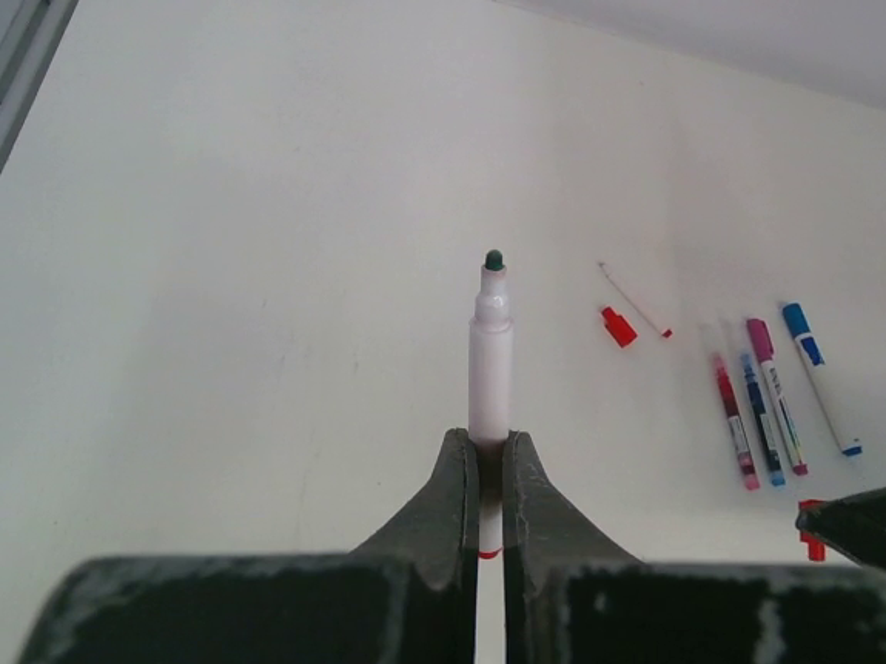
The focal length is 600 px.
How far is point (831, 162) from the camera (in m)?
0.675
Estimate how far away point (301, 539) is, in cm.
36.1
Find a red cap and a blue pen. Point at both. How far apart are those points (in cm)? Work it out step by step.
Red cap: pixel (618, 327), depth ≈ 48.2 cm
Blue pen: pixel (768, 446), depth ≈ 47.7 cm
Offset in the image plane ≈ 15.2 cm
Depth offset = 48.2 − 47.7 = 0.5 cm
Total distance = √(offset in the image plane² + depth offset²) = √(15.2² + 0.5²) = 15.2 cm
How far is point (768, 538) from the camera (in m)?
0.451
